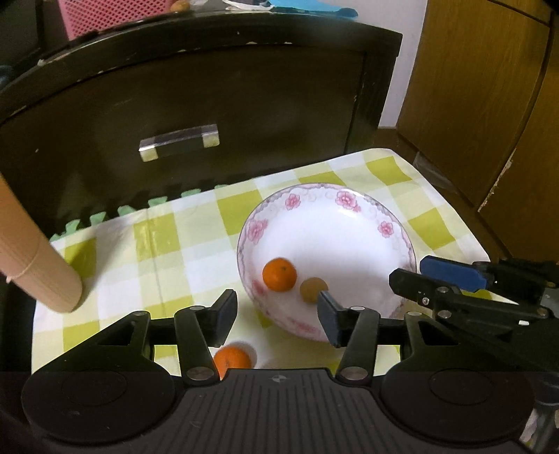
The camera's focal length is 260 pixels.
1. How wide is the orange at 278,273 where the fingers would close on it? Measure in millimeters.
The orange at 278,273: about 32 mm.
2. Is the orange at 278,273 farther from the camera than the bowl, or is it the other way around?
The more distant is the bowl.
